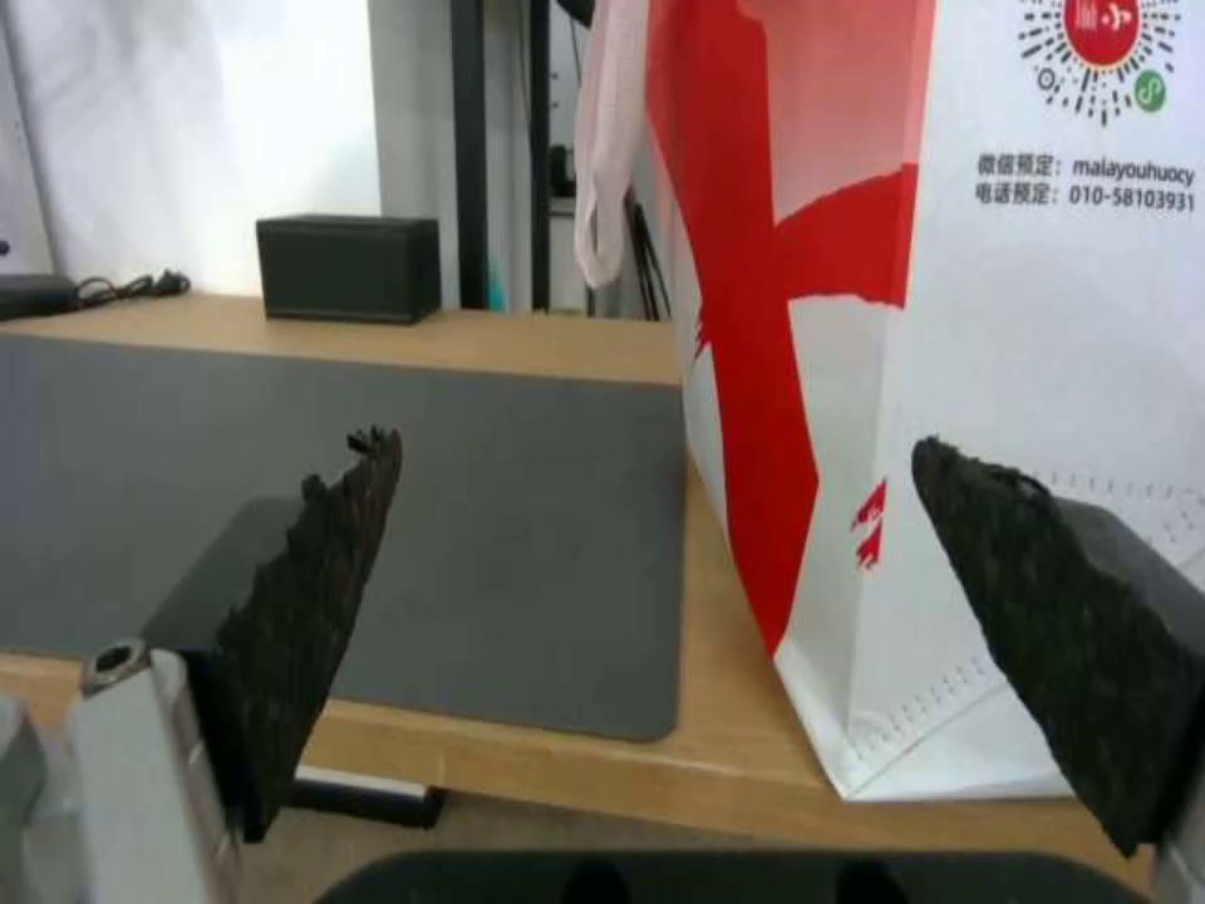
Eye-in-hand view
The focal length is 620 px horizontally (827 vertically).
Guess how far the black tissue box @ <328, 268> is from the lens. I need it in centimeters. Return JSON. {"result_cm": 79.1}
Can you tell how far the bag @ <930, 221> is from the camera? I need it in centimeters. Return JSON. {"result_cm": 18.6}
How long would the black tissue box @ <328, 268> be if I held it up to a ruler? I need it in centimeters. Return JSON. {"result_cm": 22.8}
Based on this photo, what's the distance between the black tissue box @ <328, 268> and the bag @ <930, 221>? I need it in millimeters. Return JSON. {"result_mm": 769}
